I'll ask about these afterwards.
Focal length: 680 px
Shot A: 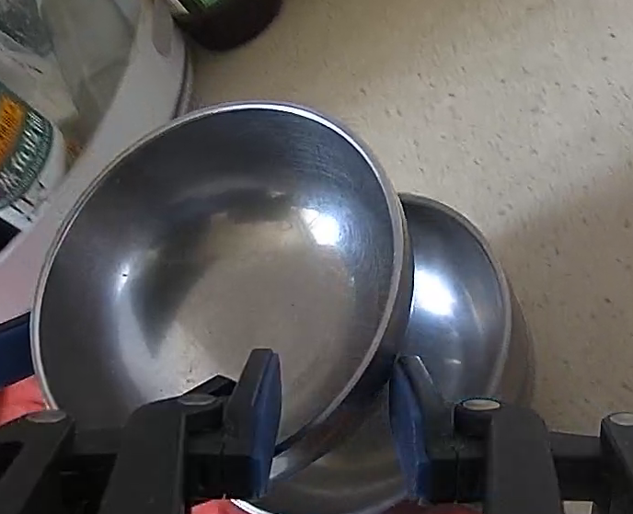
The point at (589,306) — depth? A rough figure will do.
Somewhere near 10 inches.
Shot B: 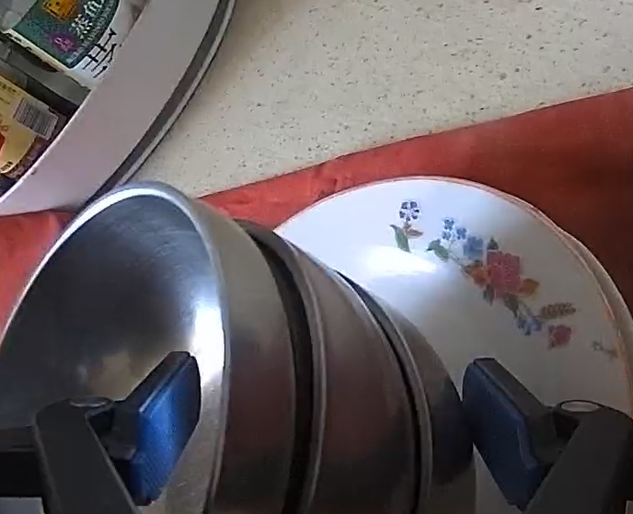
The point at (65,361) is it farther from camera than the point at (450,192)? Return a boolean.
False
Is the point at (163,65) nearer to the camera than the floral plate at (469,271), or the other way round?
The floral plate at (469,271) is the nearer one.
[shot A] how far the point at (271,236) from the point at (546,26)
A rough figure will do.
9 inches or so.
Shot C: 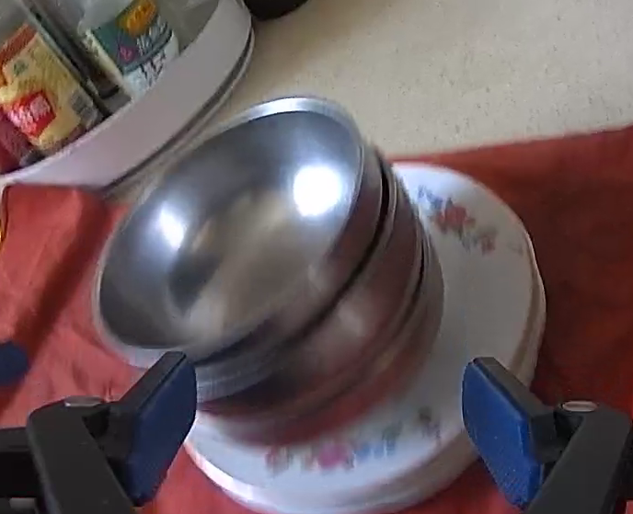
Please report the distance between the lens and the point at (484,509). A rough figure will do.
Roughly 9 inches.
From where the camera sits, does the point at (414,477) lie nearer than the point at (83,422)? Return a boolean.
False
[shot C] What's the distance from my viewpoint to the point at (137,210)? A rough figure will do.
Approximately 10 inches.
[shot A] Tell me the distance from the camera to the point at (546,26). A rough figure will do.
Approximately 13 inches.
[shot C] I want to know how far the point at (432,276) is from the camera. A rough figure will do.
The point at (432,276) sits about 9 inches away.
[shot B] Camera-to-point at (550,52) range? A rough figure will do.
10 inches or so.
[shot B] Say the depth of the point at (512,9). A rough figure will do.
About 10 inches.
